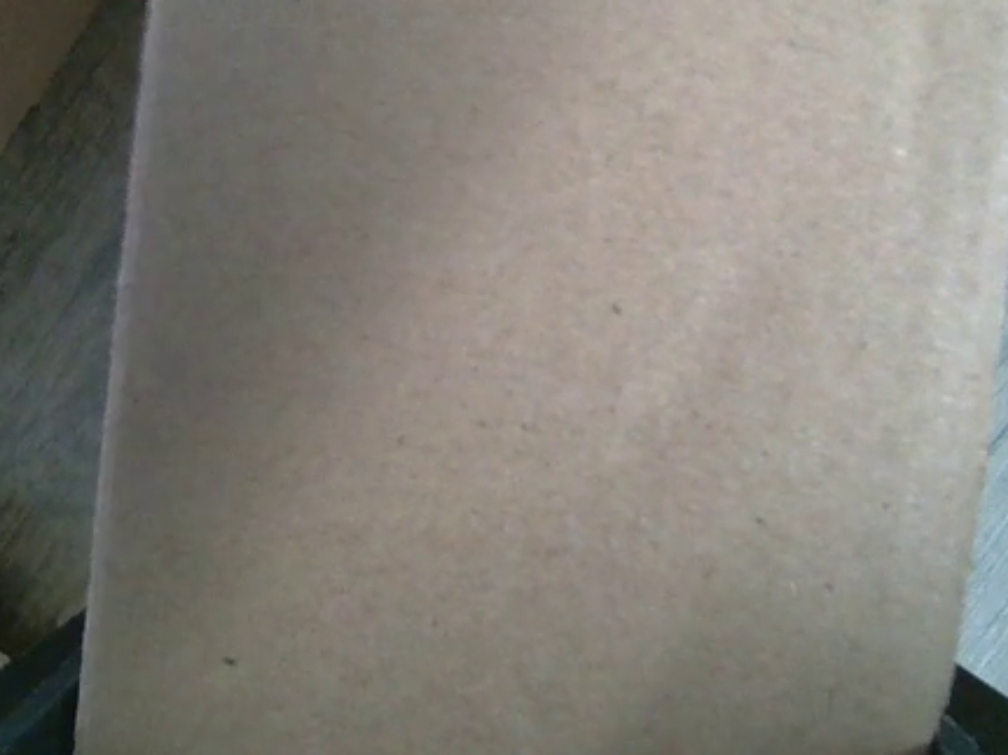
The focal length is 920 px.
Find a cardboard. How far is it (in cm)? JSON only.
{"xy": [590, 71], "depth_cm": 6.5}
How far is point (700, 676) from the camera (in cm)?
6.3
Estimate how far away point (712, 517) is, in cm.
6.3
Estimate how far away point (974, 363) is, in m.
0.063
